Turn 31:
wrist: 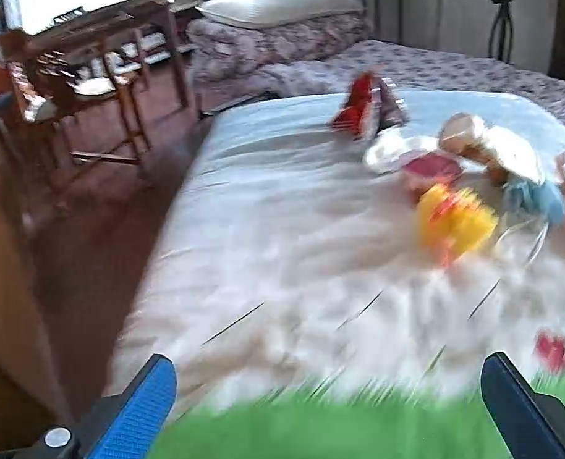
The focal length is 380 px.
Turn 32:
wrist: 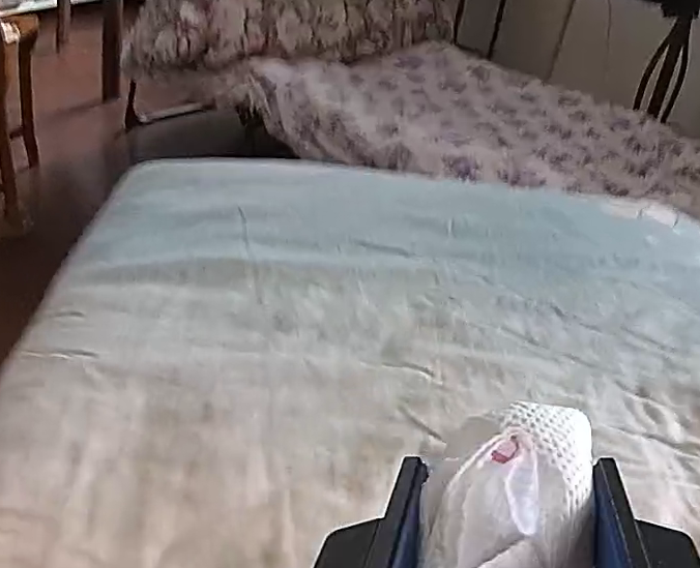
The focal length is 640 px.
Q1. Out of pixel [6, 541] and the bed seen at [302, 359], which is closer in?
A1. Pixel [6, 541]

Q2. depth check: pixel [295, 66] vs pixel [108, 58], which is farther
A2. Pixel [108, 58]

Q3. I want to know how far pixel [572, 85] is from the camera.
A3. 170.0 cm

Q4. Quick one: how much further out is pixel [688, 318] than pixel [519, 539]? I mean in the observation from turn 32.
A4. 27.1 cm

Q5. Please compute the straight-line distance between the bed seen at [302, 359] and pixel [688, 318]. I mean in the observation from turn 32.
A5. 25.0 cm

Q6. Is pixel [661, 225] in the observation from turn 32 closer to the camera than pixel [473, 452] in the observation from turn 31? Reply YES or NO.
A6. NO

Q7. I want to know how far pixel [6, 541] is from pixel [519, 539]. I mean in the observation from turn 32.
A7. 20.6 cm

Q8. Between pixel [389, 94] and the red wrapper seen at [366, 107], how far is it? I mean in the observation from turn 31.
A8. 2.7 cm

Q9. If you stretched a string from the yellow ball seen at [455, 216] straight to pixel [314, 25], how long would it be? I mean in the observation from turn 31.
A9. 155.3 cm

